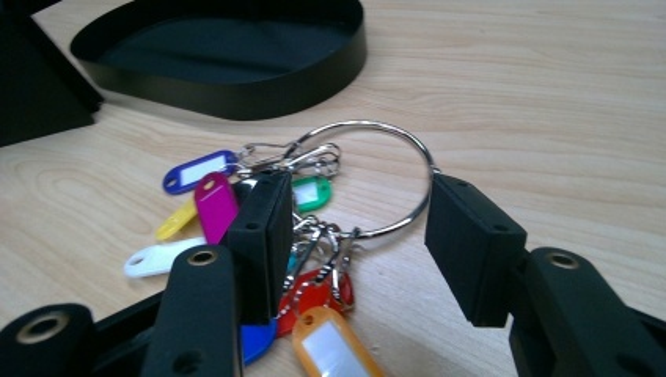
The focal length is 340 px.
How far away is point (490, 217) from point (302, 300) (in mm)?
85

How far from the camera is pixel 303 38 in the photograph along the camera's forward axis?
0.305 m

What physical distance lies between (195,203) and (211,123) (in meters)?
0.091

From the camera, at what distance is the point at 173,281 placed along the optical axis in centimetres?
6.2

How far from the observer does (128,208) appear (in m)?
0.201

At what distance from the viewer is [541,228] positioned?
0.152 metres

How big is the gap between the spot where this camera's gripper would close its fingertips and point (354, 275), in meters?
0.050

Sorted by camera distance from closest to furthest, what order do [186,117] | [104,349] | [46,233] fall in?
[104,349], [46,233], [186,117]

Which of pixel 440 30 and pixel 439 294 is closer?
pixel 439 294

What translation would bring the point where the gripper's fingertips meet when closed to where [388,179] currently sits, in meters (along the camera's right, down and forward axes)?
(0.021, -0.011, 0.072)

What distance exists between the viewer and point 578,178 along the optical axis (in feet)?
0.547

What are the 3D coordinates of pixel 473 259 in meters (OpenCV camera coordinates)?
(0.032, 0.016, 0.077)

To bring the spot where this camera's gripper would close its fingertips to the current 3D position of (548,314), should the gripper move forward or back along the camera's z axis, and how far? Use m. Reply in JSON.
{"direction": "back", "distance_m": 0.055}

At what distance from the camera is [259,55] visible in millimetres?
299

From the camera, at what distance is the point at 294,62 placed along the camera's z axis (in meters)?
0.281

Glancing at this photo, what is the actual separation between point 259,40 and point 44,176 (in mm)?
203

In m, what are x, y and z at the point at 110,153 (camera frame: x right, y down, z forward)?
(-0.157, -0.025, 0.240)

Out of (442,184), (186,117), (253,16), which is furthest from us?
(253,16)

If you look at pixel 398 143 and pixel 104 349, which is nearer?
pixel 104 349

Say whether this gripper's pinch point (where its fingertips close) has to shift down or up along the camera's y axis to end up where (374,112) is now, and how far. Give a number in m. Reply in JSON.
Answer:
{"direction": "up", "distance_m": 0.056}

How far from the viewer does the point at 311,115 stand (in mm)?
232

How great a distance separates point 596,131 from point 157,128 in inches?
11.07

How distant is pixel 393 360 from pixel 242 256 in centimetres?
8.4

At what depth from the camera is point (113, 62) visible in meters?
0.342

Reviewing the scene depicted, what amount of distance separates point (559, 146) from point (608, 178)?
0.090 ft

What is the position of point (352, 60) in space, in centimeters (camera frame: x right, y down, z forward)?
(1.4, -9.0, 24.1)

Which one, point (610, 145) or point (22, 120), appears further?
point (22, 120)
